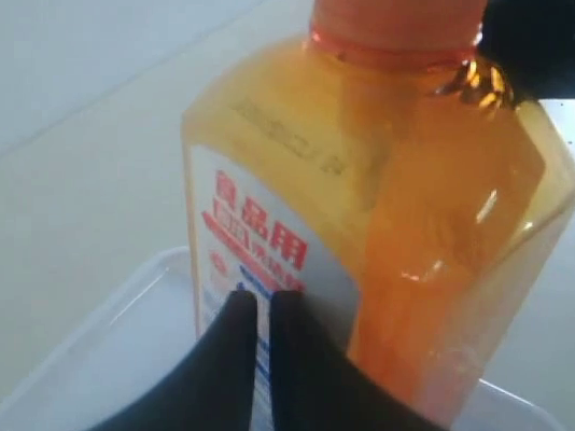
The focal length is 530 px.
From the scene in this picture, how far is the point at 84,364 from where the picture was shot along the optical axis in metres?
0.29

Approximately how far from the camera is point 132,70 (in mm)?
508

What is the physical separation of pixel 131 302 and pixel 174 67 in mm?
297

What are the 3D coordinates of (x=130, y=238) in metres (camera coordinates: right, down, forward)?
(-0.107, 0.016, 0.358)

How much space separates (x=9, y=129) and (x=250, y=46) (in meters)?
0.27

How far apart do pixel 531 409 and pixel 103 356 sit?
0.23 m

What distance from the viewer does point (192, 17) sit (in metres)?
0.55

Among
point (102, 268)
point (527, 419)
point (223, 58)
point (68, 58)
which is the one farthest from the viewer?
point (223, 58)

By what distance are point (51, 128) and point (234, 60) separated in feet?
0.66

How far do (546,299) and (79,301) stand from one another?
28.4cm

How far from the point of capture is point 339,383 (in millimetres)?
84

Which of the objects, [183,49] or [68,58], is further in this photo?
[183,49]

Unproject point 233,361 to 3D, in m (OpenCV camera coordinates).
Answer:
(-0.009, 0.025, 0.092)

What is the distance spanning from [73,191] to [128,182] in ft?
0.13

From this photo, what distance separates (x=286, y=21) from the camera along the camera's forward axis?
630 millimetres

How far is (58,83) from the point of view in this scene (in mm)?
436

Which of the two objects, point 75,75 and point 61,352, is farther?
point 75,75

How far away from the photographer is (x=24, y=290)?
322mm

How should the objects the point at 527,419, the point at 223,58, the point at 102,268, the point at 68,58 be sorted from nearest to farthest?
the point at 527,419 < the point at 102,268 < the point at 68,58 < the point at 223,58

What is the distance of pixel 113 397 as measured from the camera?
27.5 cm

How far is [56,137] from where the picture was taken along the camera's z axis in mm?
440

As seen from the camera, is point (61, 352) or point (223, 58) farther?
point (223, 58)

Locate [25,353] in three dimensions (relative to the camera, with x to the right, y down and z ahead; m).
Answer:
(-0.144, 0.076, 0.291)
